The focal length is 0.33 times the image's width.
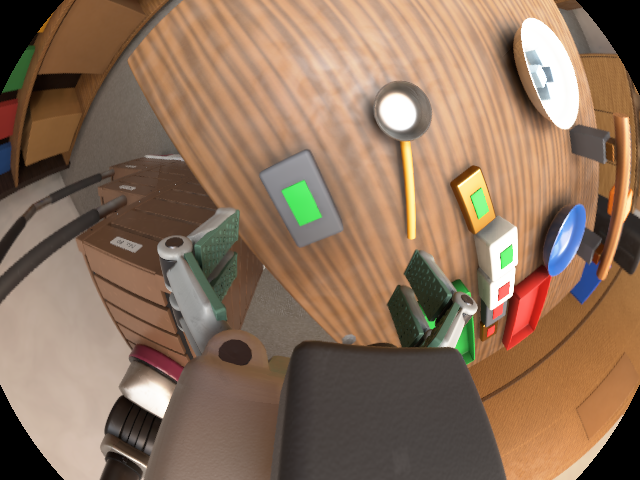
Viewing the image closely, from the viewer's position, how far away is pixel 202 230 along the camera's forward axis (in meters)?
0.087

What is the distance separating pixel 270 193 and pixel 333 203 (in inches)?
2.71

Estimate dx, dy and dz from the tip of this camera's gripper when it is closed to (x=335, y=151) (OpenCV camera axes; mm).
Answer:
(16, -115, 89)

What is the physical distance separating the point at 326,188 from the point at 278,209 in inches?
2.24

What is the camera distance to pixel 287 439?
0.015 m

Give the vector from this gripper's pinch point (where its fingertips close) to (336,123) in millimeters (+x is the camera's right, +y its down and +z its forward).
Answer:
(16, -144, 74)

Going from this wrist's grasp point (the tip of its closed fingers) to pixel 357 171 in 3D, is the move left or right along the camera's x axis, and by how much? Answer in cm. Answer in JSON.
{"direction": "right", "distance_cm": 4.2}

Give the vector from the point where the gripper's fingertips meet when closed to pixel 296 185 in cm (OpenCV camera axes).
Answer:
(-2.6, -7.1, 7.5)

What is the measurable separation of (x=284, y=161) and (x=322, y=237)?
0.094 m

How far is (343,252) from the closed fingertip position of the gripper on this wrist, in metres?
0.153

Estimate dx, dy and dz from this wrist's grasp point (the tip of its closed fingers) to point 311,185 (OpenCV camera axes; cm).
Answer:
(-1.1, -7.2, 7.8)

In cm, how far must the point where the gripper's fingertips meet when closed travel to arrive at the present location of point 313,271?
16.8

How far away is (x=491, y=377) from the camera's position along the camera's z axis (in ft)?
2.742

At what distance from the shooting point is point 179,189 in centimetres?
48.2

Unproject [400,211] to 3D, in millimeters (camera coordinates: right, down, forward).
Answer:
(103, -36, 256)

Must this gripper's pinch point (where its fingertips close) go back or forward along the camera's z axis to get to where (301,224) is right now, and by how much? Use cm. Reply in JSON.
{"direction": "forward", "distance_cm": 9.6}

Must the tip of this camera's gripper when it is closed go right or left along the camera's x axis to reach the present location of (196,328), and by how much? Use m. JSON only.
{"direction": "left", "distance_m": 0.038}

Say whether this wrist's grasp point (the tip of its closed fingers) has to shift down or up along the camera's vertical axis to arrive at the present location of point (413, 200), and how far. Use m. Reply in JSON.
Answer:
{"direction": "up", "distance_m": 0.063}

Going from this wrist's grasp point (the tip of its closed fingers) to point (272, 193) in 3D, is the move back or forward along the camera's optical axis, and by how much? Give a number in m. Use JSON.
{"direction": "forward", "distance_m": 0.082}

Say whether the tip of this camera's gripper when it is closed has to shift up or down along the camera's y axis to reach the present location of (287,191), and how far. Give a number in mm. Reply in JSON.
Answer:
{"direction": "up", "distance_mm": 66}
